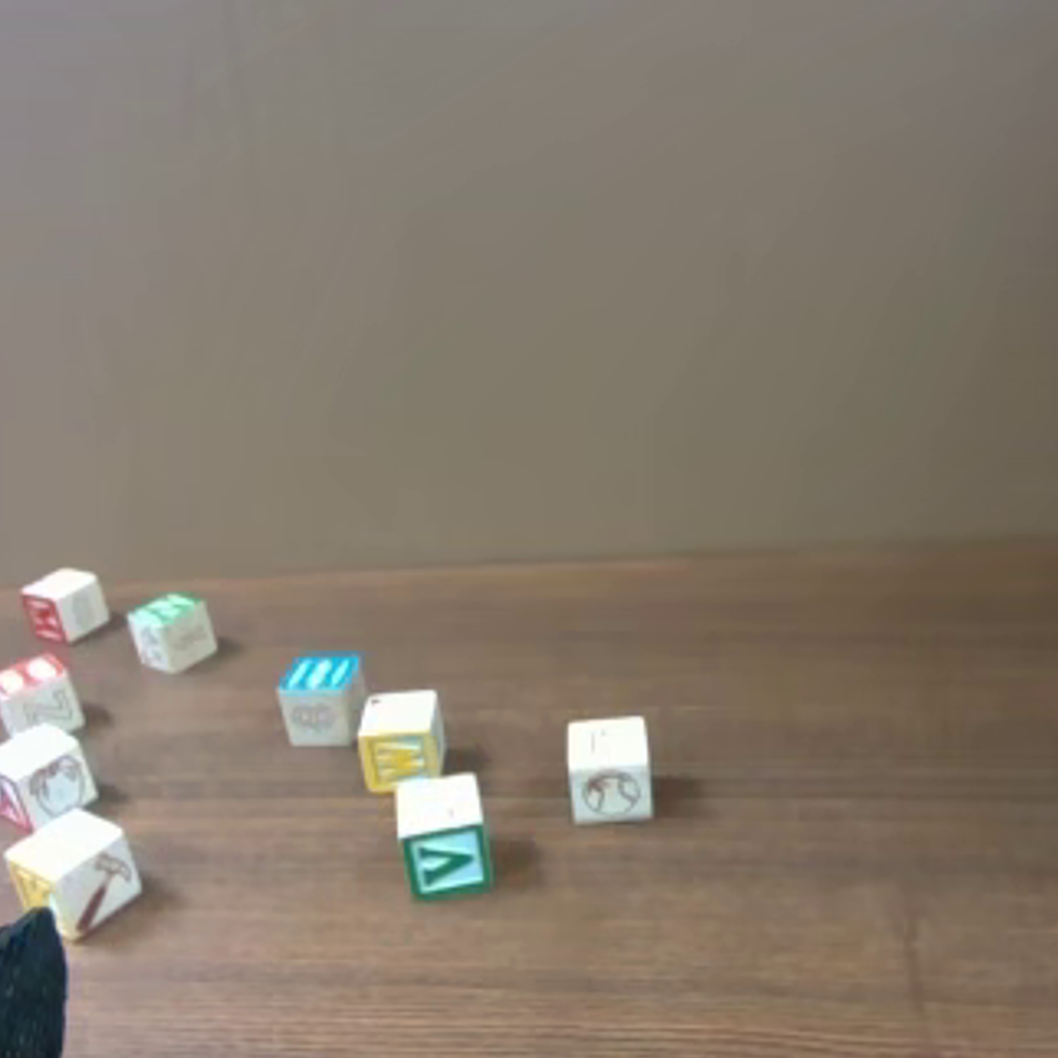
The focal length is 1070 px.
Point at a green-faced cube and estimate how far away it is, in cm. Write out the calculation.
Pixel: (445, 849)
Opposite edges: (434, 780), (453, 896)
Apparent size = √((453 - 434)² + (896 - 780)²) = 118 px
True size ≈ 4.1 cm
Depth = focal length · true size / apparent size = 1070 · 4.1 / 118 = 37.2 cm
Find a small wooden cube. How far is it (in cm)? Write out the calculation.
Pixel: (73, 865)
Opposite edges: (24, 906), (127, 841)
Apparent size = √((127 - 24)² + (906 - 841)²) = 122 px
True size ≈ 4.1 cm
Depth = focal length · true size / apparent size = 1070 · 4.1 / 122 = 36.0 cm
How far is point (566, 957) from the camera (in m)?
0.34
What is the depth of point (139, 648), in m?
0.58
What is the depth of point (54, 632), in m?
0.59
